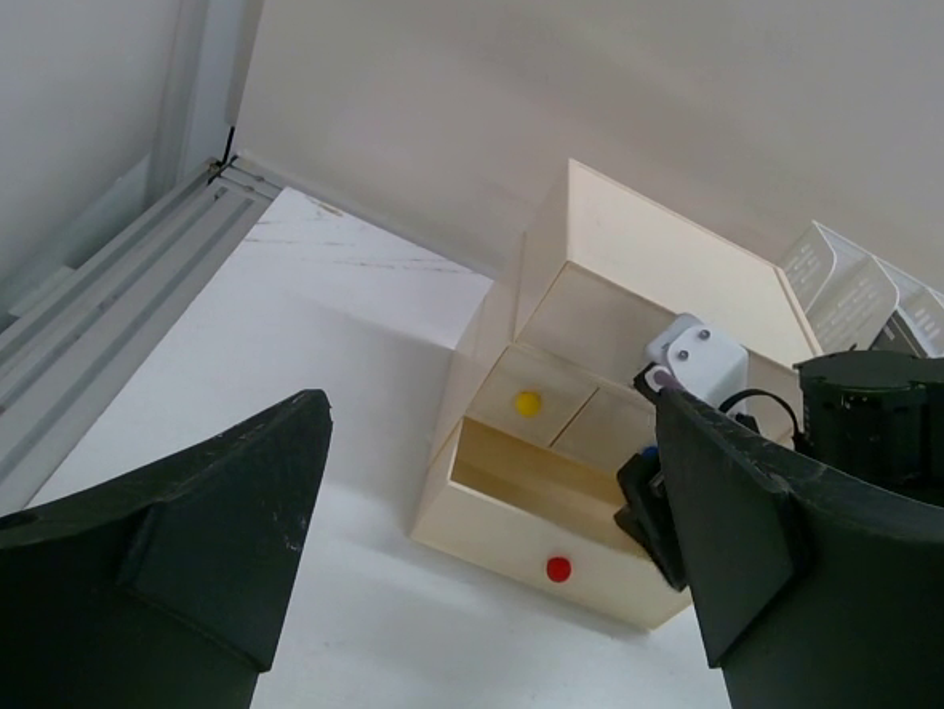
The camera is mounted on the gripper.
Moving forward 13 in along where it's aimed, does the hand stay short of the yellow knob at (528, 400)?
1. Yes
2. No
2

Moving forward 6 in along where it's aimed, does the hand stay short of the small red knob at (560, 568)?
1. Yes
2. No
2

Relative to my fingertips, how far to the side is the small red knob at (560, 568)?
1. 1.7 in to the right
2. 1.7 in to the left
1

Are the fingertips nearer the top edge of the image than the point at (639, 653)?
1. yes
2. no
1

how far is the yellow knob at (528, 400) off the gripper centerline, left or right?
0.7 in to the right

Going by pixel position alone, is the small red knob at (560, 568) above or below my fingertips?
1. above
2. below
2

